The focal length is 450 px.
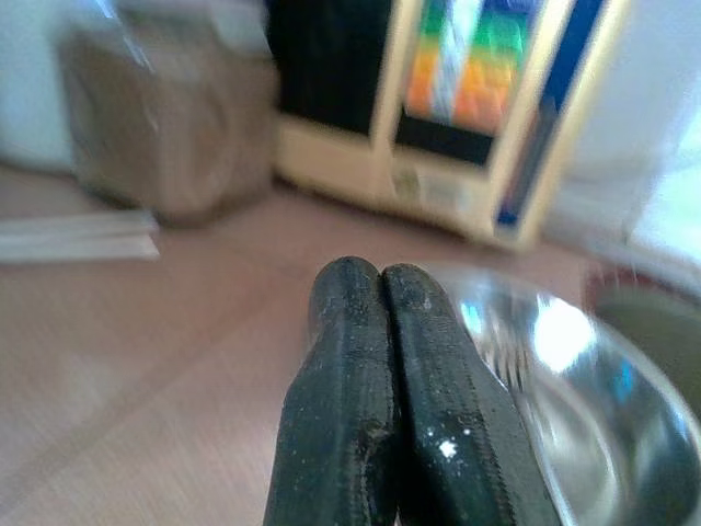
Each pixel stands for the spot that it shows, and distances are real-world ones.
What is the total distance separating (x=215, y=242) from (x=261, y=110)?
0.333 feet

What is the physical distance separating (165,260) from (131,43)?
4.98 inches

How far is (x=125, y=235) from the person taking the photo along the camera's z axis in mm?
287

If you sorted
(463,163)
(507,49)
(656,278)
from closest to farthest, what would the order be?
(507,49), (463,163), (656,278)

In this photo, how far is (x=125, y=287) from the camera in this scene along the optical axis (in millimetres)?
246

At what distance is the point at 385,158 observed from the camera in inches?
13.07

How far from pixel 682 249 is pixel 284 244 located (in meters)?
0.39

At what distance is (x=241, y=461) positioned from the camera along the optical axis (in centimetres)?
16.7

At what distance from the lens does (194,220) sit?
31.3 cm

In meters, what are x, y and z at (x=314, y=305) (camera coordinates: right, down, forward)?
(-0.007, 0.008, 0.081)

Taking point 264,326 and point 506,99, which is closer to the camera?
point 264,326

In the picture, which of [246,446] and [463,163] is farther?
[463,163]

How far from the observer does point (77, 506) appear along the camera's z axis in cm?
14.5

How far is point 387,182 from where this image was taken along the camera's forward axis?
340mm

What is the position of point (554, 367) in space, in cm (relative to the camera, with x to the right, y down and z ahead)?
(10.8, 5.7, 23.5)

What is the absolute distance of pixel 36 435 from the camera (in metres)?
0.16

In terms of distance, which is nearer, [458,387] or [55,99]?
[458,387]

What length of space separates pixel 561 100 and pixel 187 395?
274 mm

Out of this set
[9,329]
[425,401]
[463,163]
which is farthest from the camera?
[463,163]

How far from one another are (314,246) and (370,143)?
8.9 centimetres

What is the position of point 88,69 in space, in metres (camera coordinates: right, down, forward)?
(-0.160, -0.116, 0.264)

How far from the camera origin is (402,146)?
323 millimetres

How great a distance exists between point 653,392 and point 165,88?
297mm
